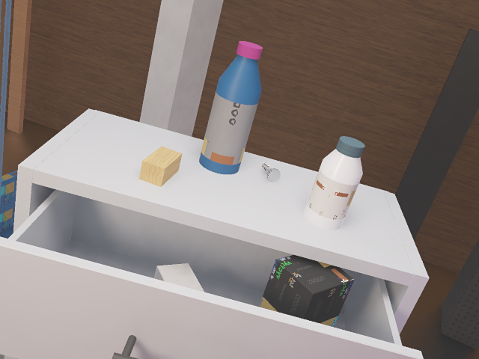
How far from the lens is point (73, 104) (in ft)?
12.26

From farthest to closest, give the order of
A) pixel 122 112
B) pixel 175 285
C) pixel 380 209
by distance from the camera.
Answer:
pixel 122 112 > pixel 380 209 > pixel 175 285

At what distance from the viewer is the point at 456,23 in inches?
114.71

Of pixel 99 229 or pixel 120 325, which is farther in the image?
pixel 99 229

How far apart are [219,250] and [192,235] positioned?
42mm

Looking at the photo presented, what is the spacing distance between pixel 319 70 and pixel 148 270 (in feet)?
8.91

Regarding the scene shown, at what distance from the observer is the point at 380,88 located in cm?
315.3

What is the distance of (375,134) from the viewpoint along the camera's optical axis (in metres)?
3.27

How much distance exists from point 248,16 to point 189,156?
2.70m

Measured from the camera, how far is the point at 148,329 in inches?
19.02

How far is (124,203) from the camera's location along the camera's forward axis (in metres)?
0.56

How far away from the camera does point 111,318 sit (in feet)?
1.58

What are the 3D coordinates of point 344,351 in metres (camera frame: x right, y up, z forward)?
(0.098, -0.161, 0.472)

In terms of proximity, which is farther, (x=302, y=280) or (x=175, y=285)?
(x=302, y=280)

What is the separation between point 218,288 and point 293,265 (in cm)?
17.2

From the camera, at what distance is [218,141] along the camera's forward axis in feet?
2.11

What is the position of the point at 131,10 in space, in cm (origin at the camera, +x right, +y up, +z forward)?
(-72.0, 112.9, 336.1)

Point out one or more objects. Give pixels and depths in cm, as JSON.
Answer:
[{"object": "block", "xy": [160, 166], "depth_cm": 58.1}]
